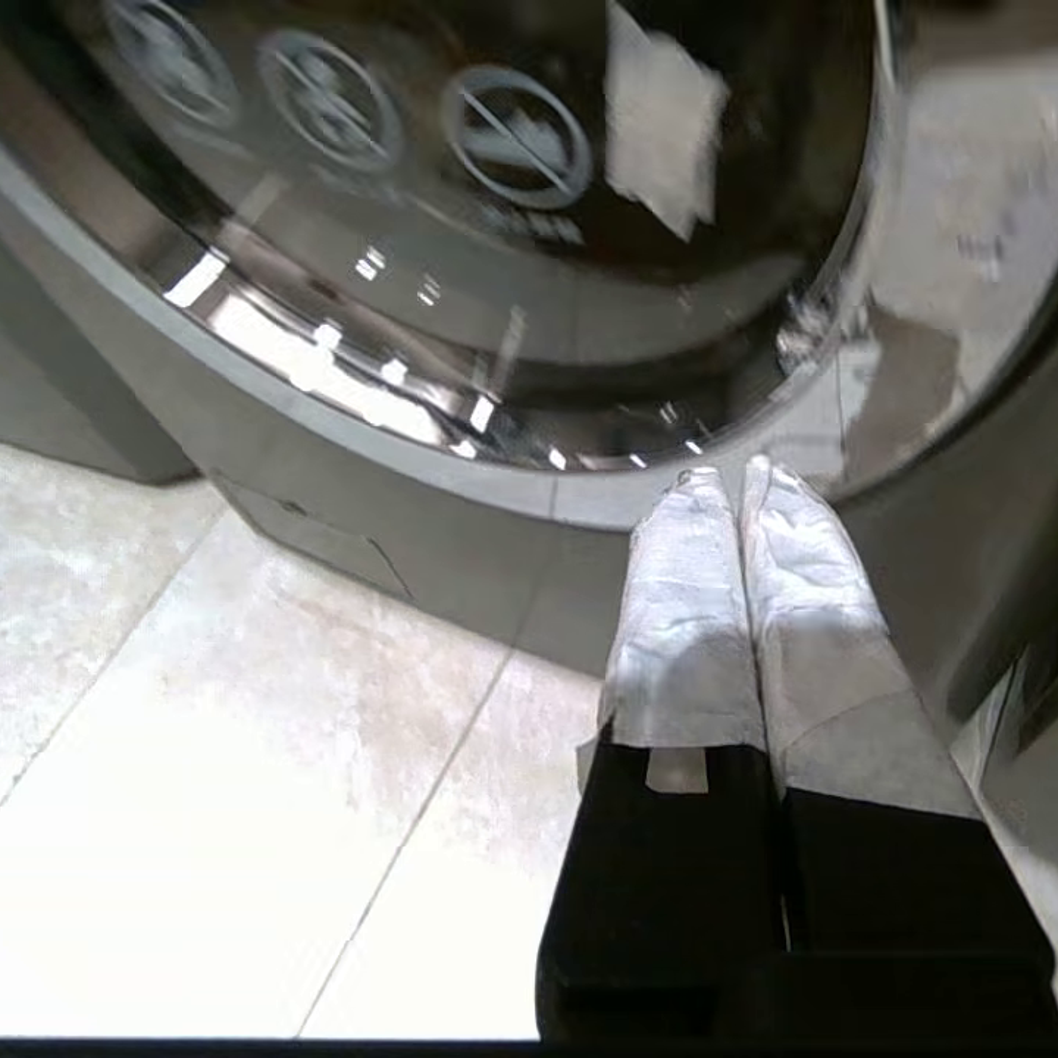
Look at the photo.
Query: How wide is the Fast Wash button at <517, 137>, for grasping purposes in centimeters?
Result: 5.8
